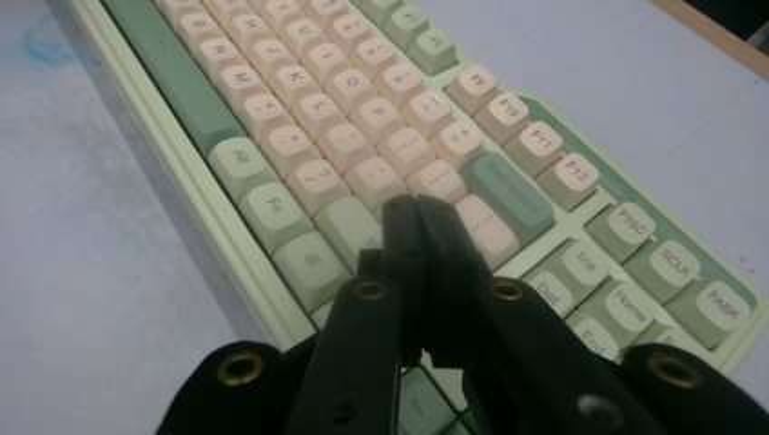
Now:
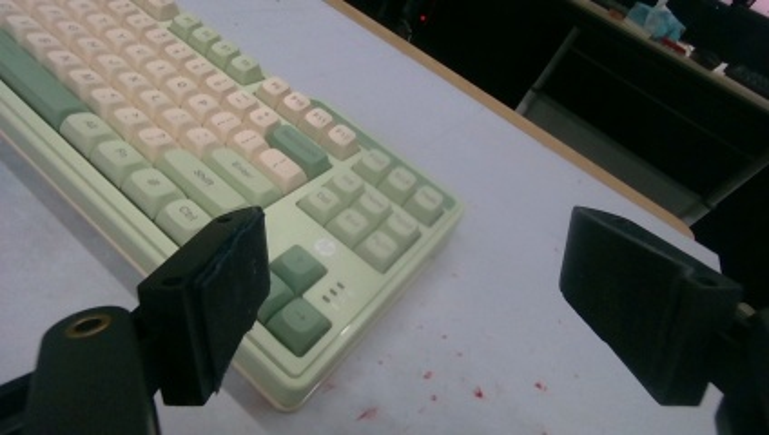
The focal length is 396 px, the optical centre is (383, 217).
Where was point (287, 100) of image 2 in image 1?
[494, 106]
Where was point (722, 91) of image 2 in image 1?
out of view
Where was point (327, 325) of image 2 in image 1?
out of view
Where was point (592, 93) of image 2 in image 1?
out of view
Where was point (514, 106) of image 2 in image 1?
[743, 38]
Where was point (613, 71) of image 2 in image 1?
out of view
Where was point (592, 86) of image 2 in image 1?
out of view
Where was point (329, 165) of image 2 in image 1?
[551, 223]
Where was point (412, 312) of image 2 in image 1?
out of view
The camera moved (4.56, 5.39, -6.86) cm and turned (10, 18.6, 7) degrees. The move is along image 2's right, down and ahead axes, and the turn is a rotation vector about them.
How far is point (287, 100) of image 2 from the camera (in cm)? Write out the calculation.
Same point in image 1: (494, 106)
Lens distortion: small
Without the rotation = (494, 106) rotated by (-10, -18.6, -7) degrees = (352, 176)
Parallax in y = 176 - 100 = 76 px
Pixels from centre = 176 - 217 = -41 px
Depth = (focal length * move down - pixels from centre * move ahead) / parallax = (396 * 5.39 - (-41) * (-6.86)) / 76 = (2134.44 - 281.26) / 76 = 1853.18 / 76 = 24.4 cm
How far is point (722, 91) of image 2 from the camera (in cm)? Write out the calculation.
Same point in image 1: out of view, so can't triangulate
Depth ≈ 106.2 cm
